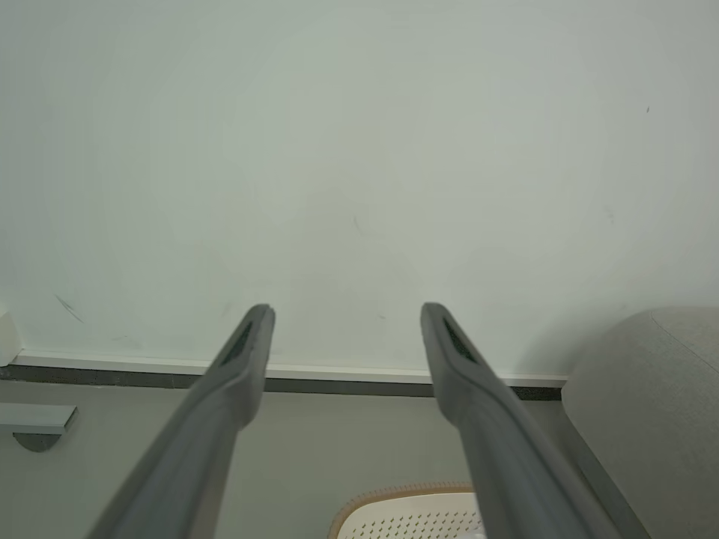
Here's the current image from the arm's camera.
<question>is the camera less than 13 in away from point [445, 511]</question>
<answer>Nope.</answer>
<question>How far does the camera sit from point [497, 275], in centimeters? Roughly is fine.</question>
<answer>It's 66 cm away.</answer>
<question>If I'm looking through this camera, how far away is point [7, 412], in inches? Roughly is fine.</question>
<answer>Depth: 19 in.</answer>
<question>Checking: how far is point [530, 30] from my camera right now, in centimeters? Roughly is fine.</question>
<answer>Point [530, 30] sits about 49 cm away.</answer>
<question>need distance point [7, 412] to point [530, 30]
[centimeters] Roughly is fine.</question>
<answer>Around 92 cm, point to point.</answer>
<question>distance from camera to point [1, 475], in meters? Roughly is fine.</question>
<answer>Around 0.48 m.</answer>
